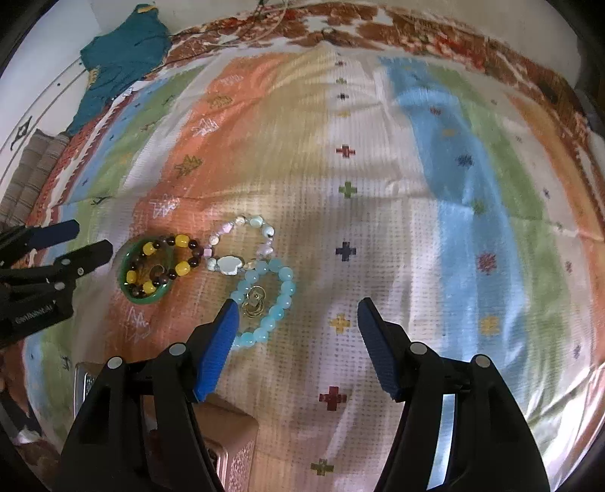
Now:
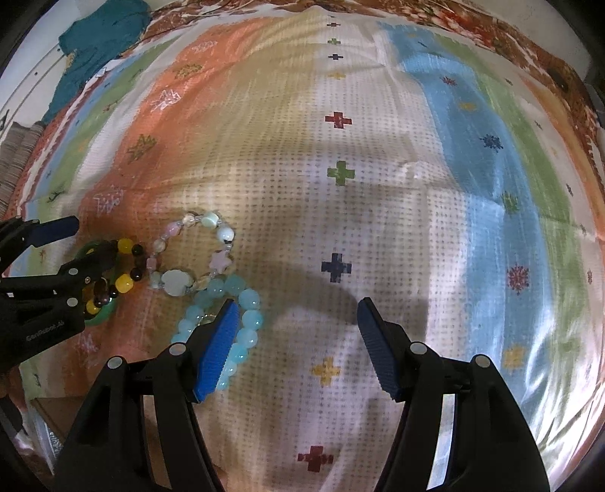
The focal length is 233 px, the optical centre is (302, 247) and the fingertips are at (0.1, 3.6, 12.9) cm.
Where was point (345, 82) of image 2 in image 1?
[350, 120]
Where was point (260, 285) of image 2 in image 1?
[293, 265]
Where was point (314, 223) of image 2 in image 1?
[329, 223]
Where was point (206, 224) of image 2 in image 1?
[253, 224]
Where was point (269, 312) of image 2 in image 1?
[299, 283]
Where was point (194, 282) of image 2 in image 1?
[243, 264]
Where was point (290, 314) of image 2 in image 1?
[314, 284]
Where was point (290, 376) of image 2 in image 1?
[313, 327]
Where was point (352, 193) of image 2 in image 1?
[356, 203]
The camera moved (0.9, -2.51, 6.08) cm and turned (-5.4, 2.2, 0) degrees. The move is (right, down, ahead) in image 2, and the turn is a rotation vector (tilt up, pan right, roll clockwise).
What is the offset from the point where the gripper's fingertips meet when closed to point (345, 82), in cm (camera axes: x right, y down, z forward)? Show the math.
Same point in image 1: (350, 120)
Lens distortion: too large to triangulate
Depth ~ 17.2 cm
Right of the camera ~ 4.0 cm
Down from the camera ~ -15.2 cm
From the fingertips = (right, down, depth) - fingertips = (4.0, -15.2, 17.2) - (0.1, 3.6, 12.9) = (3.9, -18.8, 4.3) cm
Between the fingers? no
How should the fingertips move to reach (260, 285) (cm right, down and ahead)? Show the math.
Same point in image 1: (293, 265)
Lens distortion: small
With the camera's turn undone = (293, 265) rotated by (5.4, -2.2, 0) degrees = (284, 243)
Parallax in y = 243 - 285 = -42 px
Pixels from centre = 243 - 247 = -4 px
Depth = (focal length * move down - pixels from centre * move ahead) / parallax = (233 * (-2.51) - (-4) * 6.08) / (-42) = (-584.83 - (-24.32)) / (-42) = -560.51 / (-42) = 13.3 cm
Right of the camera = (x - centre x) * depth / focal length = (260 - 302) * 13.3 / 233 = -2.4 cm
Down from the camera = (y - centre y) * depth / focal length = (285 - 247) * 13.3 / 233 = 2.2 cm
From the fingertips = (right, down, depth) - fingertips = (-2.4, 2.2, 13.3) - (0.1, 3.6, 12.9) = (-2.5, -1.4, 0.4) cm
Between the fingers? maybe
